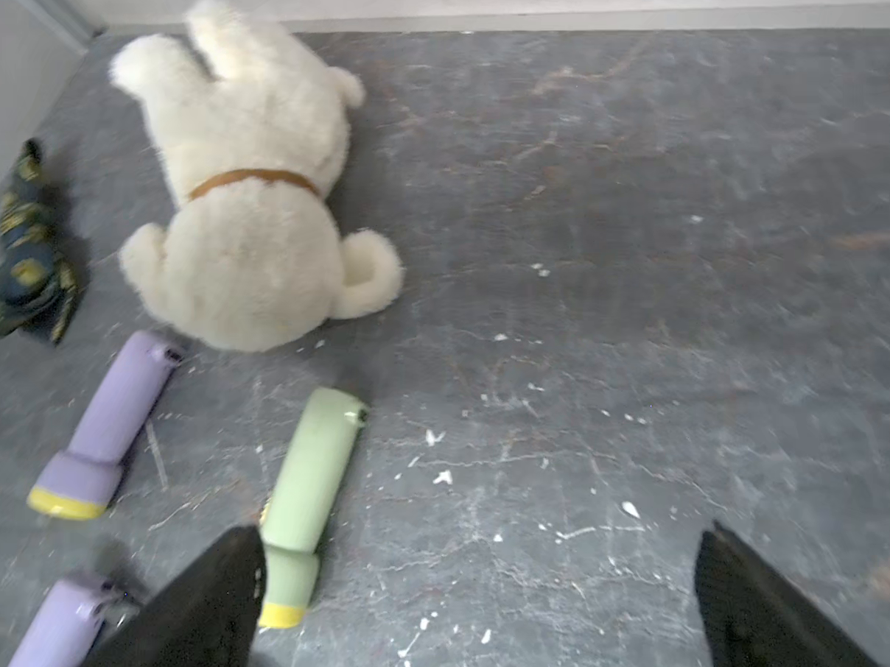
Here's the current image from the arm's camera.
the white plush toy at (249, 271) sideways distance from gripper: left: 145mm
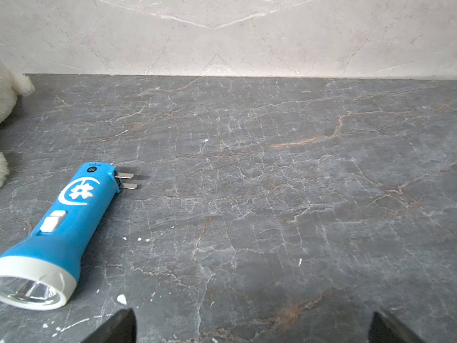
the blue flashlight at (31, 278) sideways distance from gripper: left: 136mm
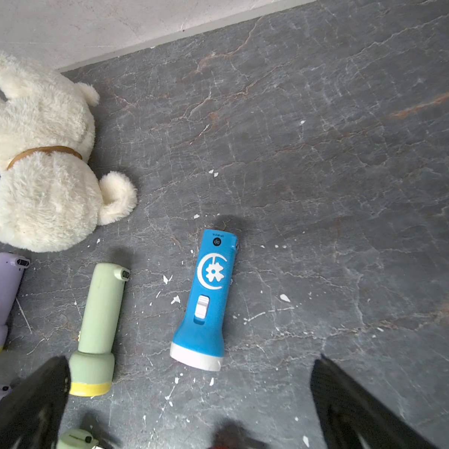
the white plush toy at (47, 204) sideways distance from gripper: left: 154mm
